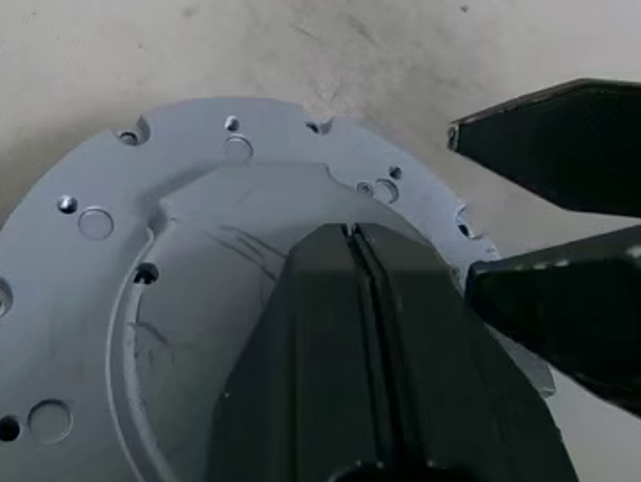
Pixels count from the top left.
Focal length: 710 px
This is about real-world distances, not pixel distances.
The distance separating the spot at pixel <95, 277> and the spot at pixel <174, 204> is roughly 1.5 centimetres.
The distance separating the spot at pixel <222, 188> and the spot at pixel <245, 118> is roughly 1.7 centimetres.
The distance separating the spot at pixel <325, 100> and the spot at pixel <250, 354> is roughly 10.3 centimetres.
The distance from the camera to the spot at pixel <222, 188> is 10.2 centimetres.
